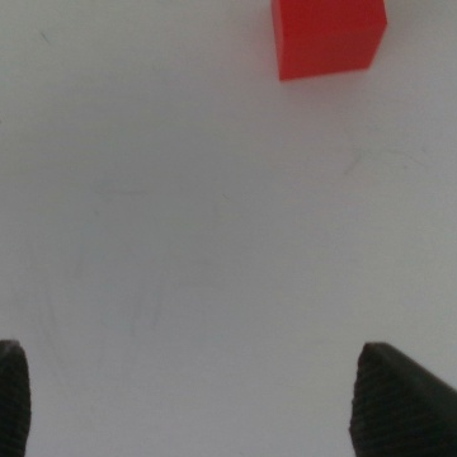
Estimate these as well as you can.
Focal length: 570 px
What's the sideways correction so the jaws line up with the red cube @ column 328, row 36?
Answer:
I need to move sideways to line up with the red cube @ column 328, row 36, and the move is 7.5 cm right.
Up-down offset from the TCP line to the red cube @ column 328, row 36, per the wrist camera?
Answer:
Looking through the wrist camera, the vertical separation between the gripper's forward line and the red cube @ column 328, row 36 is 6.1 cm up.
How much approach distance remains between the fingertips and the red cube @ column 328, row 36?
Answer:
For the fingertips to be even with the red cube @ column 328, row 36, the arm must advance 19.7 cm.
